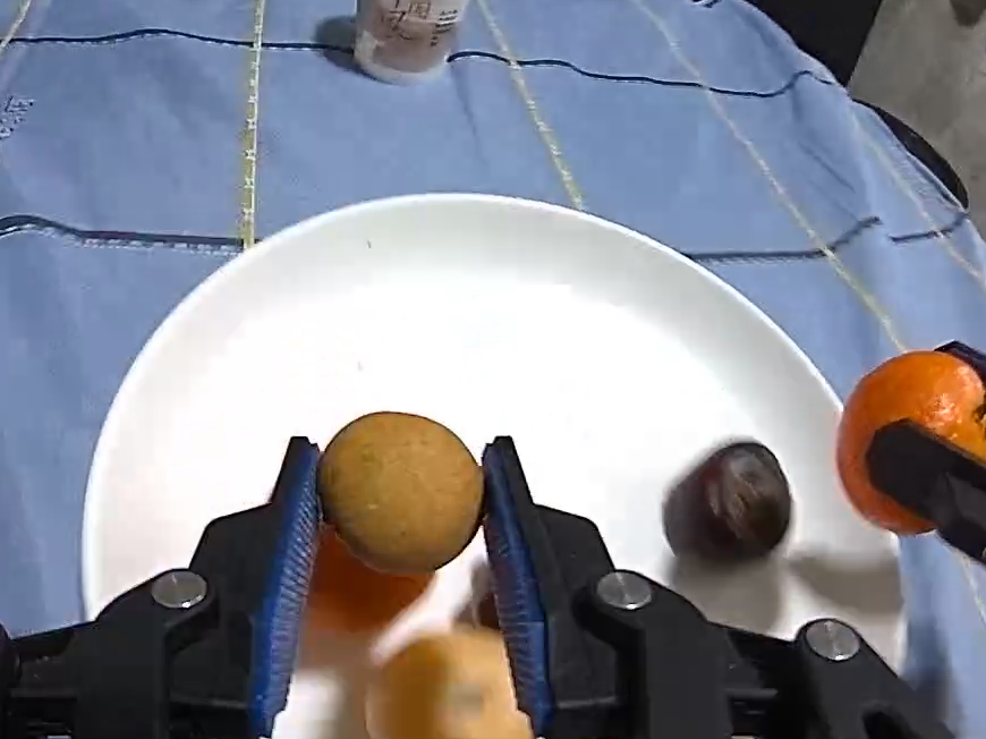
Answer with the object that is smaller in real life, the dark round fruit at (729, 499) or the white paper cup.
dark round fruit

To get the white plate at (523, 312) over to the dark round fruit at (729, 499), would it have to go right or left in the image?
right

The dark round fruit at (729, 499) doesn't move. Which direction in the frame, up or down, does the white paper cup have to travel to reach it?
down

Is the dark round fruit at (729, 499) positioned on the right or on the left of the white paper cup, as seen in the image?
right

